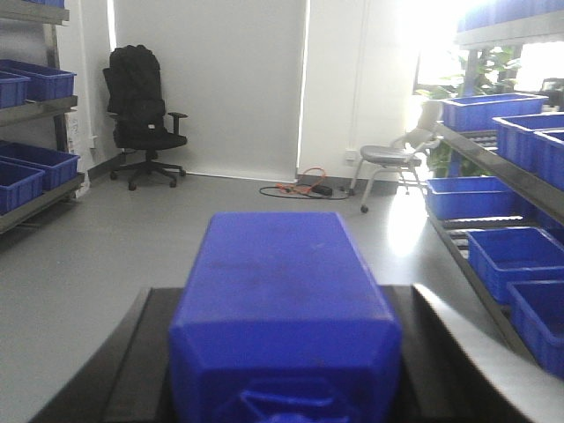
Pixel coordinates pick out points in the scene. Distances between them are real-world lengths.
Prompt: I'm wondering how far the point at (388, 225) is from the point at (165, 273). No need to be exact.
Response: About 158 cm.

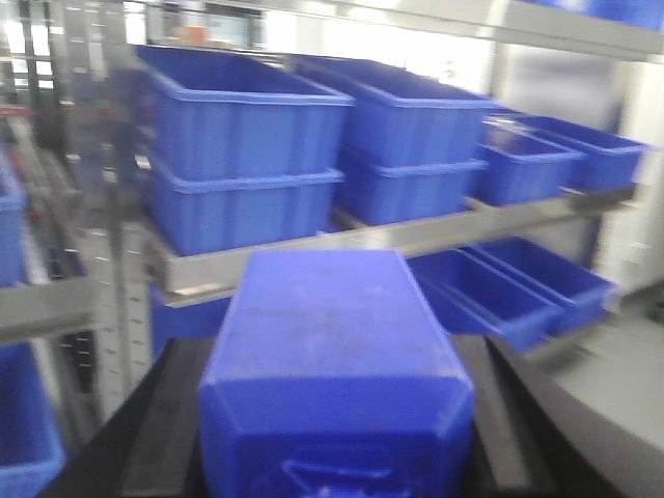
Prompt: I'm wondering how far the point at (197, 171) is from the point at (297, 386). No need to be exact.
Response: About 87 cm.

